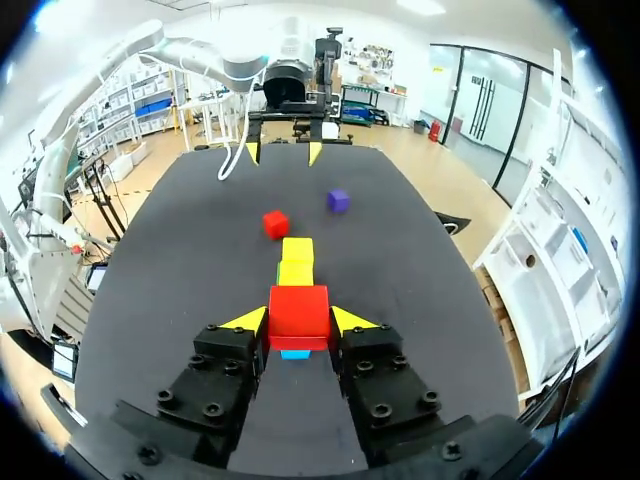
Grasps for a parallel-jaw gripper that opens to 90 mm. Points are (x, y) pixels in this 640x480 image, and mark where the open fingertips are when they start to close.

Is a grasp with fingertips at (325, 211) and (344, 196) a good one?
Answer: Yes

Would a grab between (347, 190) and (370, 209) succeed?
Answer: No

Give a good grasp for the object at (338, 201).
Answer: [[324, 207], [350, 201]]

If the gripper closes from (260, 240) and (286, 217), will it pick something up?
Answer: Yes

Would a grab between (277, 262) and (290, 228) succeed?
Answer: No

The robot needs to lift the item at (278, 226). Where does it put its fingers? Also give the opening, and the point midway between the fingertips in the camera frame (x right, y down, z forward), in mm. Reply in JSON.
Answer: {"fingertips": [[261, 234], [289, 223]], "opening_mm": 53, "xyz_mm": [-50, -7, 346]}

